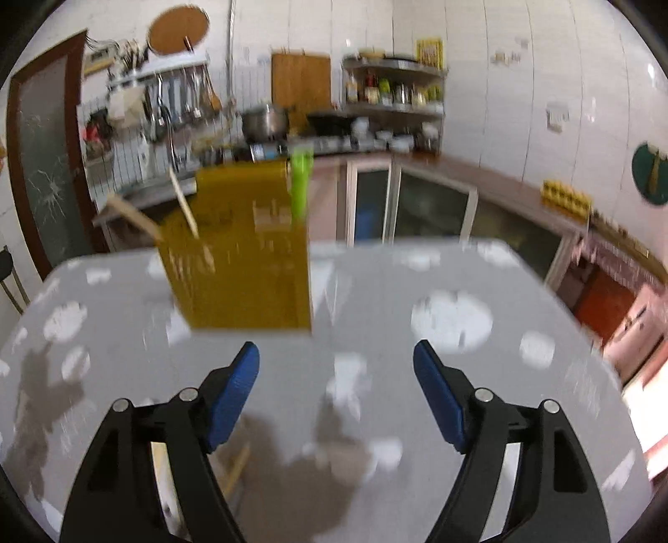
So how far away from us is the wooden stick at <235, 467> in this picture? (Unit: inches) about 6.0 inches
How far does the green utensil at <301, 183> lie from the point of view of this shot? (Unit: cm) about 25.7 centimeters
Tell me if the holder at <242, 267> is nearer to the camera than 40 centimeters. yes
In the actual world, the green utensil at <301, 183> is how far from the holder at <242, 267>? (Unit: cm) about 10.6 centimeters
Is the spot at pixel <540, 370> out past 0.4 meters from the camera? no
